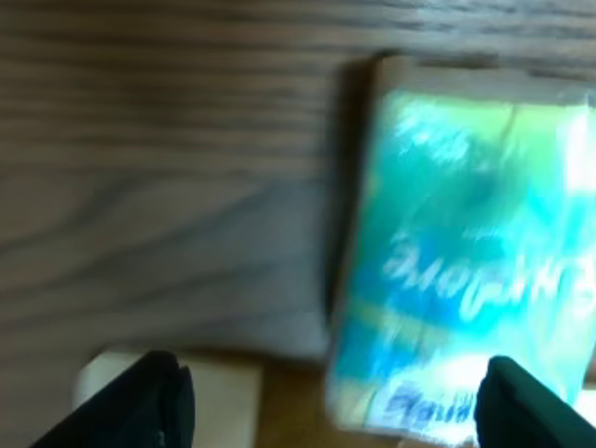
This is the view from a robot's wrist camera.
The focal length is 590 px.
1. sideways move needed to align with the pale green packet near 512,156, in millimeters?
Right 34 millimeters.
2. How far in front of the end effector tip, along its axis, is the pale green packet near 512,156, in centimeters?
Approximately 2.6 centimeters.
